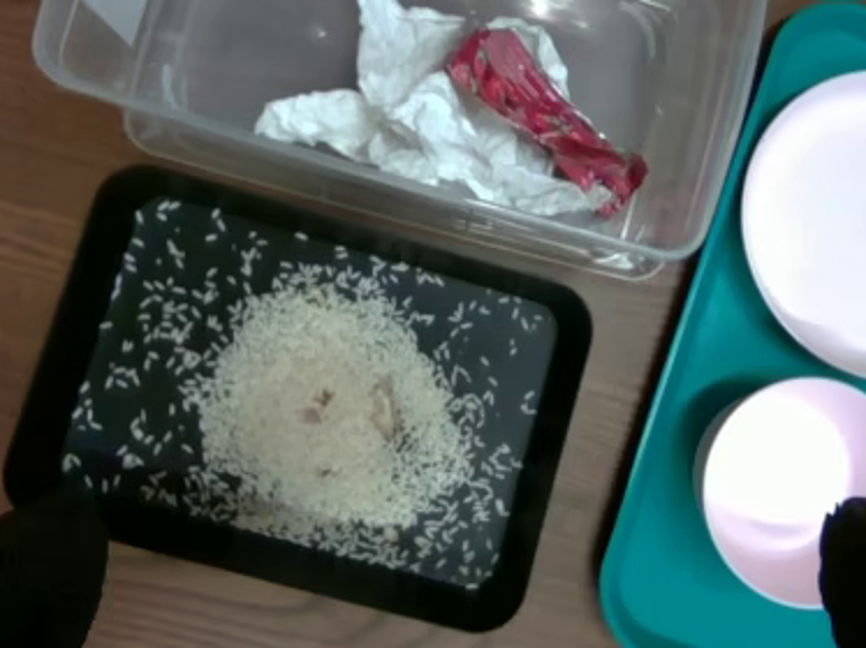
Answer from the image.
Tell me how much farther the gripper must advance to line up with the black tray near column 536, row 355. Measure in centimetres.
=> 29.8 centimeters
Figure out the distance from the fingertips to the small white bowl near column 802, row 447. Measure in centimetres.
=> 41.1 centimeters
Do we move right or left to line up with the black tray?
=> right
